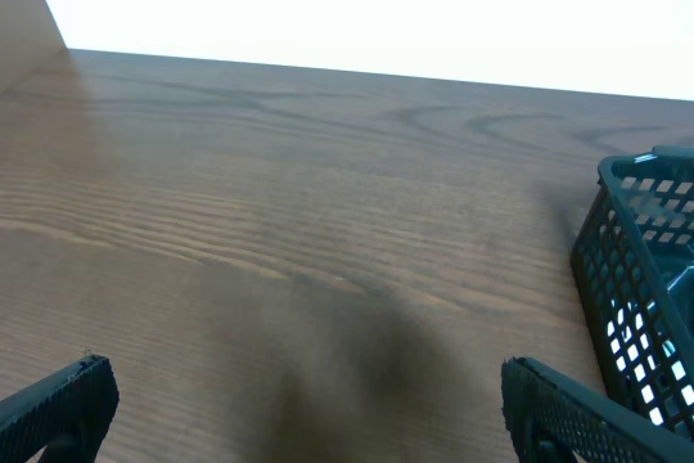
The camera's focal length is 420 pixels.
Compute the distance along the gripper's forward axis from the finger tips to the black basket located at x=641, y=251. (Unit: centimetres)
~13.8 cm

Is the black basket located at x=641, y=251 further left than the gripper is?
no

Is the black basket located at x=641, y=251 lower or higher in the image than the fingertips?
higher

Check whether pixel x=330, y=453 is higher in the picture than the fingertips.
no

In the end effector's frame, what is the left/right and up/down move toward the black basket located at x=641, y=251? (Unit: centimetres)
right by 19.4 cm; down by 4.2 cm

